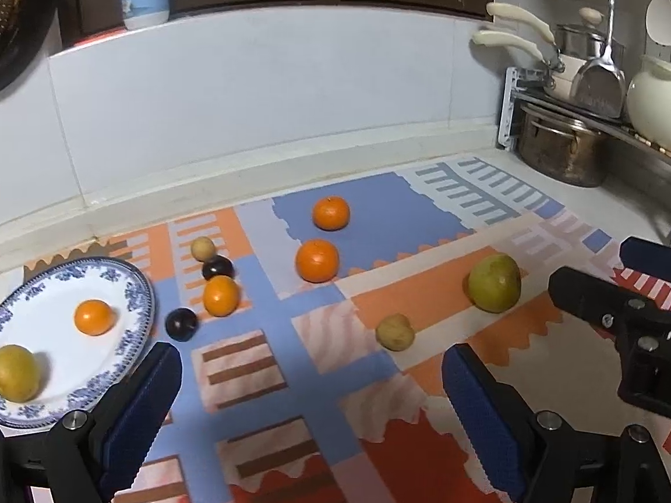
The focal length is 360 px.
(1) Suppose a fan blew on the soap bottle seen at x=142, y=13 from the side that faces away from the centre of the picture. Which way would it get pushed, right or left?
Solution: right
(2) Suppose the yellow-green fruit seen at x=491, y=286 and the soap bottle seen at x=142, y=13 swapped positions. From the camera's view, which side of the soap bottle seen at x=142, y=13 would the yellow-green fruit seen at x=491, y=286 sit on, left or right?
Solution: left
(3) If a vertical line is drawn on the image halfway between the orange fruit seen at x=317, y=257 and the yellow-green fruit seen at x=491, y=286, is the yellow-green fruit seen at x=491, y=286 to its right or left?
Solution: right
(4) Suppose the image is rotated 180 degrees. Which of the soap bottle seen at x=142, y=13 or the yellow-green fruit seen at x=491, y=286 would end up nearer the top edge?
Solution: the yellow-green fruit
